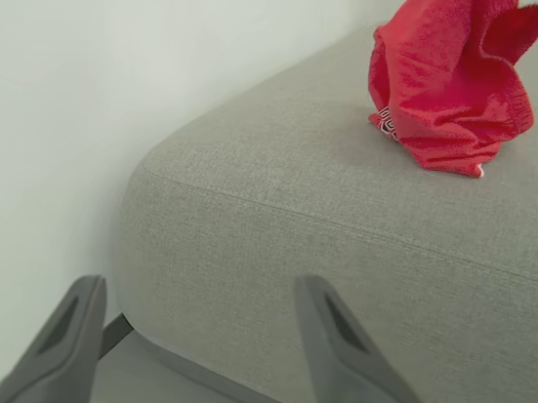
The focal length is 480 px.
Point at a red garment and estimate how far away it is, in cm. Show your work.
Location: (469, 21)
Edge pixels: (397, 12), (536, 37)
Apparent span = sqrt((536 - 397)^2 + (37 - 12)^2) = 141 px
Real span ≈ 11.0 cm
Depth = focal length * real span / apparent span = 480 * 11.0 / 141 = 37.4 cm
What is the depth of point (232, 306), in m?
0.475
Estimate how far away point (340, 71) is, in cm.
71.9
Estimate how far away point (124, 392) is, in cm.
65.4
